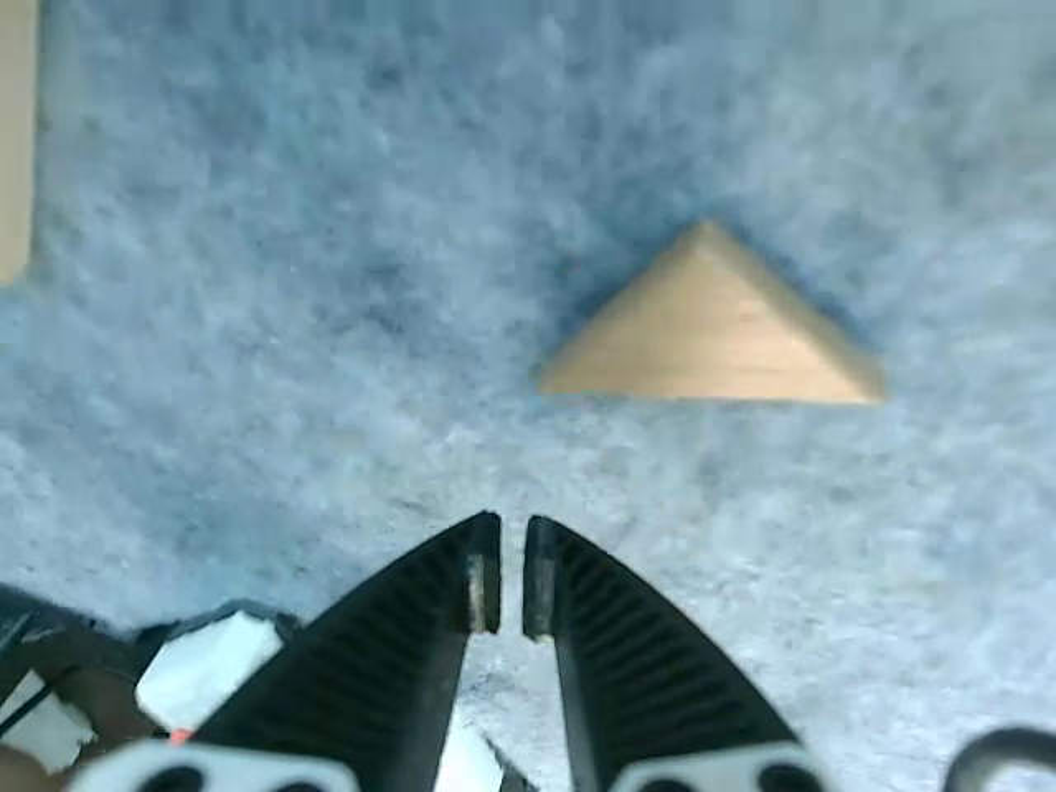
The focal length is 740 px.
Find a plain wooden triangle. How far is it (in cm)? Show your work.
Position in the image: (710, 335)
Opposite edges: (711, 398), (716, 225)
Apparent size = sqrt((716 - 711)**2 + (398 - 225)**2) = 173 px
Real size ~ 2.4 cm
Depth = focal length * real size / apparent size = 740 * 2.4 / 173 = 10.3 cm
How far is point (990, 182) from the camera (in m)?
0.085
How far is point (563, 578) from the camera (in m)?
0.111
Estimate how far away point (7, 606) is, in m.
0.229
